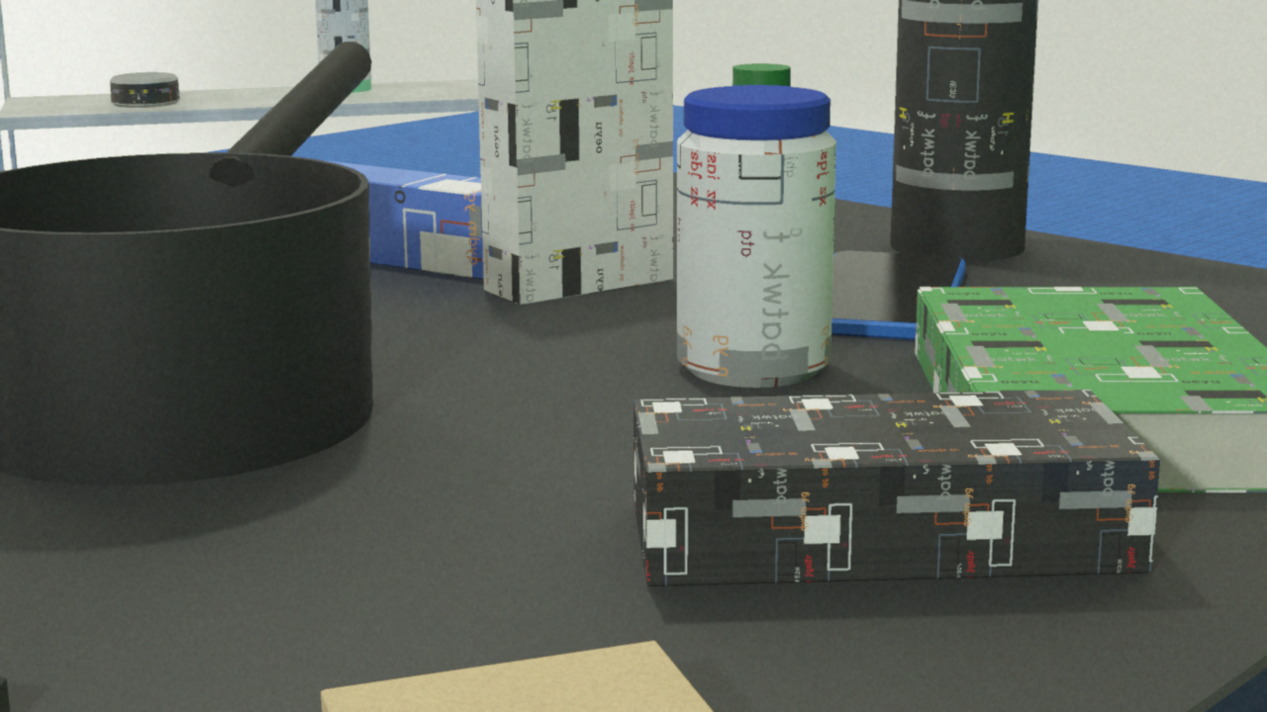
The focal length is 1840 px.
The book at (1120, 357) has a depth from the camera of 72.3 cm.
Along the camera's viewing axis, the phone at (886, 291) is 92.0 cm out.
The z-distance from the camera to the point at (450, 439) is 72.7 cm.
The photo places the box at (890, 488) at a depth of 58.0 cm.
